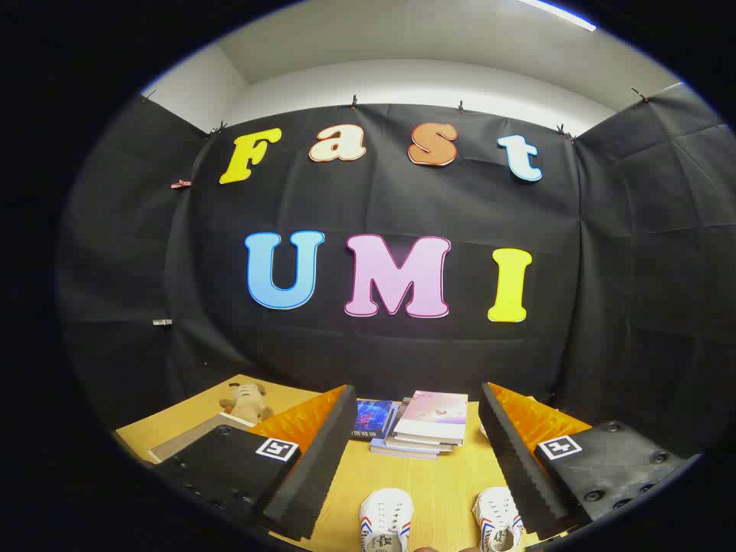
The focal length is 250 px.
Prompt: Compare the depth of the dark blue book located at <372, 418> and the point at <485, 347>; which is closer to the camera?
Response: The dark blue book located at <372, 418>.

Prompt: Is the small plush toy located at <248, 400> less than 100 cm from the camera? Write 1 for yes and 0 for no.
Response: 1

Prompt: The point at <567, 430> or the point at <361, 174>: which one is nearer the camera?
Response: The point at <567, 430>.

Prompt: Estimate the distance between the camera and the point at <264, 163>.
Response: Around 99.8 cm.

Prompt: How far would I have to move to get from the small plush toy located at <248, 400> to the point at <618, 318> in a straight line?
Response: Around 133.4 cm.

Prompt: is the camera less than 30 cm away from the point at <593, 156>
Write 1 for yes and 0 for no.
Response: 0

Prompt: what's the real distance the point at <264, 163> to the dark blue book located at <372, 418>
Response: Around 120.9 cm.

